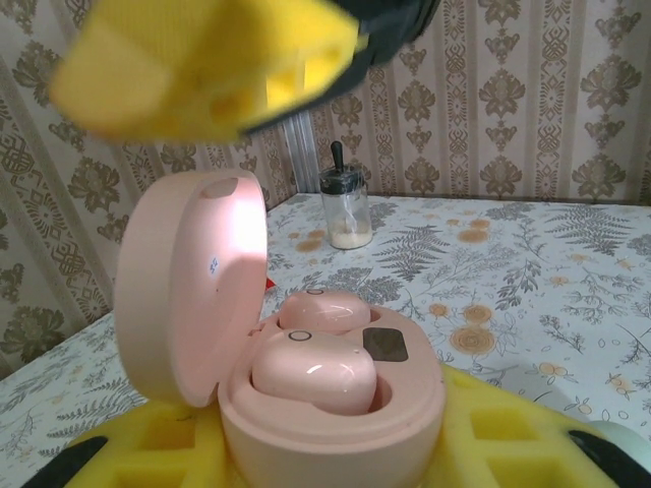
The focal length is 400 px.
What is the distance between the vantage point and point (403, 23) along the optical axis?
3.71 inches

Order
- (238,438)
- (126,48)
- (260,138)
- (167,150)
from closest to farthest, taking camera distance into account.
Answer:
(238,438)
(126,48)
(167,150)
(260,138)

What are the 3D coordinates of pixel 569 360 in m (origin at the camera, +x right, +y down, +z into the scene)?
(0.199, 0.096, 0.326)

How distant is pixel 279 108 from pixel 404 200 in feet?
2.069

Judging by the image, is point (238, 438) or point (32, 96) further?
point (32, 96)

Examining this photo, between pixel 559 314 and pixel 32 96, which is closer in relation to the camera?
pixel 559 314

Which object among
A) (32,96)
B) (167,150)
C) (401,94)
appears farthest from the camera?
(401,94)

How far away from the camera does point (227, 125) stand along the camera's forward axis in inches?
3.63

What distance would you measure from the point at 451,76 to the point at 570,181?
0.254 meters

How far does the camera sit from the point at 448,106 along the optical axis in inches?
26.37

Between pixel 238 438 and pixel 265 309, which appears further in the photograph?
pixel 265 309

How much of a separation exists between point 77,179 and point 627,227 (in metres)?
0.700

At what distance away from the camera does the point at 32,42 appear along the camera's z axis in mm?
446

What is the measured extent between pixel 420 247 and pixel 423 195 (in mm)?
254

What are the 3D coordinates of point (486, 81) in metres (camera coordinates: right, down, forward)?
(0.249, -0.258, 0.622)

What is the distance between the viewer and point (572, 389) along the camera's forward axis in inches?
11.81

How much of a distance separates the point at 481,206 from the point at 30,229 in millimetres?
619

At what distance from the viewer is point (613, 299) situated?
383 mm

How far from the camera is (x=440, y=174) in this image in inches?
28.80

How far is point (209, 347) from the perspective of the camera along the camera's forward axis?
7.0 cm

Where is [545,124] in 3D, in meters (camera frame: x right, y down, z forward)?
(0.334, -0.185, 0.606)

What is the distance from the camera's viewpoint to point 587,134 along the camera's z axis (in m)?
0.584

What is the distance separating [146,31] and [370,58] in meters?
0.051
